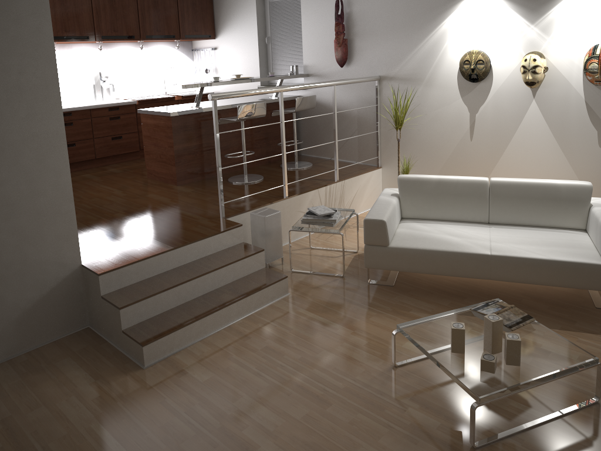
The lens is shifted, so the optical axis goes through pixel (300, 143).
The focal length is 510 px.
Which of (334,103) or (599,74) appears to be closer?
(599,74)

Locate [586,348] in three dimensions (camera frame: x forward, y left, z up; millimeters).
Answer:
(3053, -1700, -1219)

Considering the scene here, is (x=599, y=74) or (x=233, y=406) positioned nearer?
(x=233, y=406)

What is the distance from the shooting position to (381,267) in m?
3.81

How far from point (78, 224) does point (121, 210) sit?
419mm

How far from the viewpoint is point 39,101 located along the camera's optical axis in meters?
3.19

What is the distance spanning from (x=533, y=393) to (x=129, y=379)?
7.27 feet

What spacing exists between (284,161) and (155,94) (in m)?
3.43

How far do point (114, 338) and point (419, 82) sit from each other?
3.77 m

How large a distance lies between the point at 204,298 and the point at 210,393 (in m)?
0.84

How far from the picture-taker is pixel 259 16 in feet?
23.1

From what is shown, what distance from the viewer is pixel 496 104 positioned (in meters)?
4.90

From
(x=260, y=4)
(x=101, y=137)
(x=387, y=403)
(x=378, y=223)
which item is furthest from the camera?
(x=260, y=4)

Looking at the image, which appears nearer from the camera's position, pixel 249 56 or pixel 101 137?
pixel 101 137

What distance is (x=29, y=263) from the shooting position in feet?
10.6

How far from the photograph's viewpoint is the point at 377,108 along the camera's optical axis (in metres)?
5.83

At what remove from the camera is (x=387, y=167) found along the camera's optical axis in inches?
232

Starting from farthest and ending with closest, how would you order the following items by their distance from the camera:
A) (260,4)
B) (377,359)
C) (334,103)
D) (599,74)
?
(260,4) → (334,103) → (599,74) → (377,359)

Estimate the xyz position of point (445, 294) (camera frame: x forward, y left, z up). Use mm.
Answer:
(3787, -1070, -1114)

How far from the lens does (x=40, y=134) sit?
3.22 m

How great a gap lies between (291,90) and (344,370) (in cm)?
260

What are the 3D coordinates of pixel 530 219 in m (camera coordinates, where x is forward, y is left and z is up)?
(3.98, -1.78, -0.59)

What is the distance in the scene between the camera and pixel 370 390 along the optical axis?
9.07 ft
